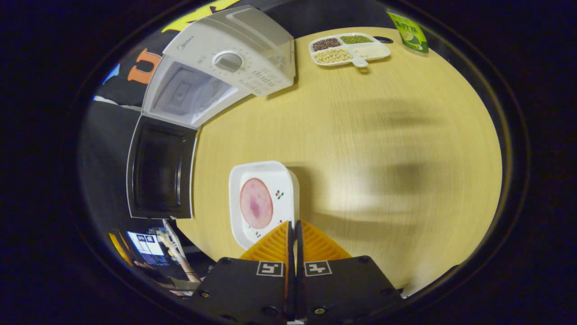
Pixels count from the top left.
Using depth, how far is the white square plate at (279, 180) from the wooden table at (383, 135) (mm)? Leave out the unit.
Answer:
152
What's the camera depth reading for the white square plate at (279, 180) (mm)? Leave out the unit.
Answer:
188
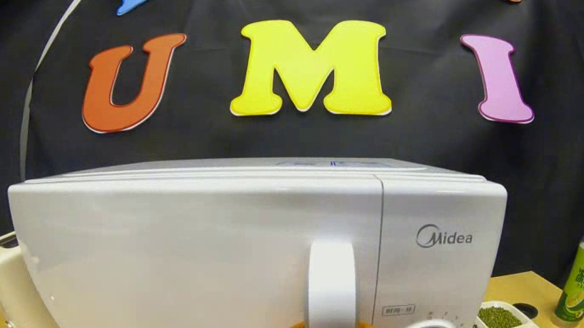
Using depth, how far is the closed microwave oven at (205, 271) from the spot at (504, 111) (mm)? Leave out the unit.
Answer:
692
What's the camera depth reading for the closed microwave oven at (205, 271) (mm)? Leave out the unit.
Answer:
138
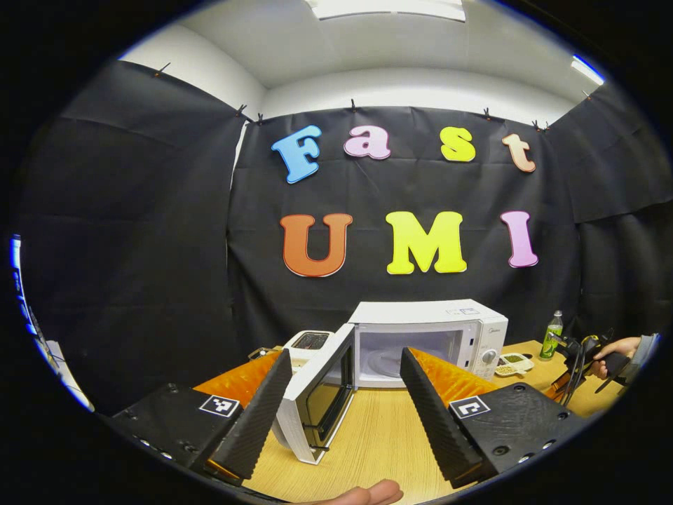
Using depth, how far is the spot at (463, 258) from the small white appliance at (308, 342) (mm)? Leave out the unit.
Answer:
705
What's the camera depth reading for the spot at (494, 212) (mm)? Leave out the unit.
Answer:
807
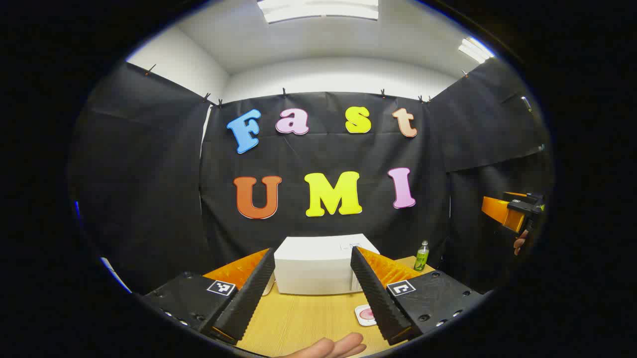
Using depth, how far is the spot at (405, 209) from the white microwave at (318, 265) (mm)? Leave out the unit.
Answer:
713
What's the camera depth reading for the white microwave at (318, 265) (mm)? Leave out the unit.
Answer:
488
